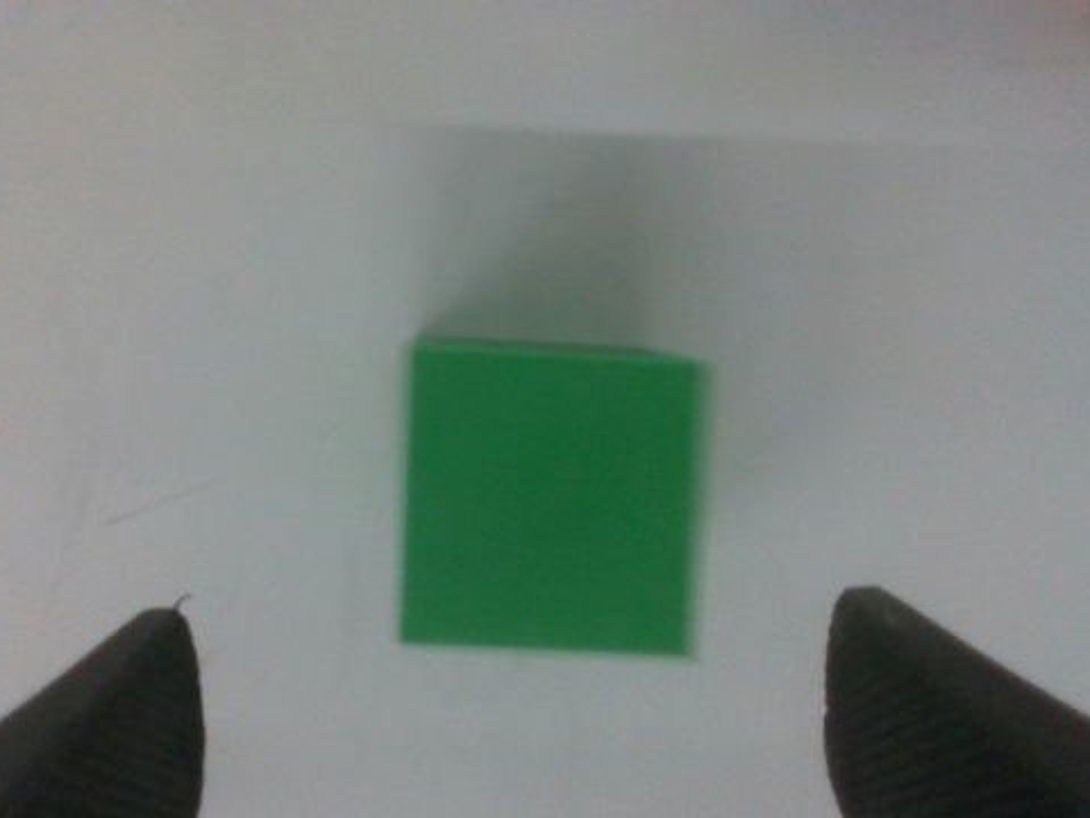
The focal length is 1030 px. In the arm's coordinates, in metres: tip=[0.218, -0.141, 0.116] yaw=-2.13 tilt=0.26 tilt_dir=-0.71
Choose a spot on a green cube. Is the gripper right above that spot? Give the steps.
Green cube: pixel (550, 494)
Spot straight below the gripper: (503, 559)
Error right in the picture: about 0.009 m
Error up in the picture: about 0.010 m
Picture right, in the arm's axes = (cos(yaw), sin(yaw)) = (cos(-2.13), sin(-2.13)) = (-0.531, -0.848)
Picture up, in the arm's axes = (-sin(yaw), cos(yaw)) = (0.848, -0.531)
Move = error right * picture right + error up * picture up = 0.009 * (-0.531, -0.848) + 0.010 * (0.848, -0.531) = (0.004, -0.013) m
Target = tip + move = (0.218, -0.141) + (0.004, -0.013) = (0.222, -0.154) m
Distance to move = sqrt(0.004^2 + (-0.013)^2) = 0.014 m
Lined up (within 0.02 m)? 0.014 < 0.02, so yes
